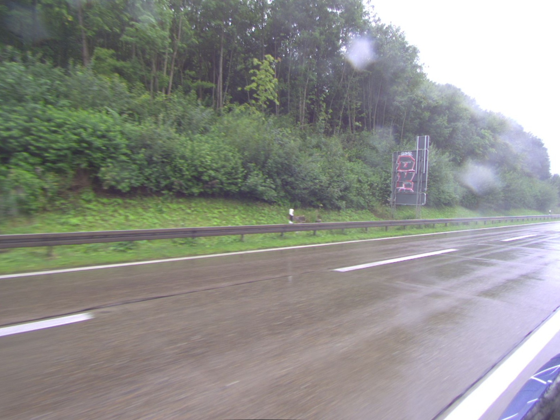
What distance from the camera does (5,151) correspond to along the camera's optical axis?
1218cm

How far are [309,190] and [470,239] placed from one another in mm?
8847

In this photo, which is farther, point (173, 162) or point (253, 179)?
point (253, 179)

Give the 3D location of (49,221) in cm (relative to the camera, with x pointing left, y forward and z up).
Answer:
(759, 1110, -36)

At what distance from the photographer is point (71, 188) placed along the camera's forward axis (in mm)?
13071

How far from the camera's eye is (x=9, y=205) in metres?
10.7

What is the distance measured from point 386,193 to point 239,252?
62.8 feet

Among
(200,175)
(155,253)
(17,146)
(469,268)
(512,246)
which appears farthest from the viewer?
(200,175)

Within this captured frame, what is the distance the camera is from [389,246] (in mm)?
13248

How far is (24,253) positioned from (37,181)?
4623 mm

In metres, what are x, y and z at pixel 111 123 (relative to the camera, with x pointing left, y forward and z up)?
(6.83, 13.67, 3.38)

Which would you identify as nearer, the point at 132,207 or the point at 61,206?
the point at 61,206

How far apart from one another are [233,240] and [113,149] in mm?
6332

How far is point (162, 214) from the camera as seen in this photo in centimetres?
1407

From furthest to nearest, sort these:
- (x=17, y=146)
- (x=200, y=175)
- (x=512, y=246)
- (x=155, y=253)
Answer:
(x=200, y=175), (x=512, y=246), (x=17, y=146), (x=155, y=253)

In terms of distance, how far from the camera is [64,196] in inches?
492

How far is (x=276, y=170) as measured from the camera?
19.8 metres

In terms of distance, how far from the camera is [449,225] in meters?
24.6

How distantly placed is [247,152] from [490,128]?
156 ft

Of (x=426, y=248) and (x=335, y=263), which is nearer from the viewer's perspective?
(x=335, y=263)

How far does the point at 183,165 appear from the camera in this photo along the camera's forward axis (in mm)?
15606

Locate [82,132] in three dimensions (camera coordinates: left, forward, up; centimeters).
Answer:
(729, 1247, 275)

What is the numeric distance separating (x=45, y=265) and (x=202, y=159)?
29.8 feet
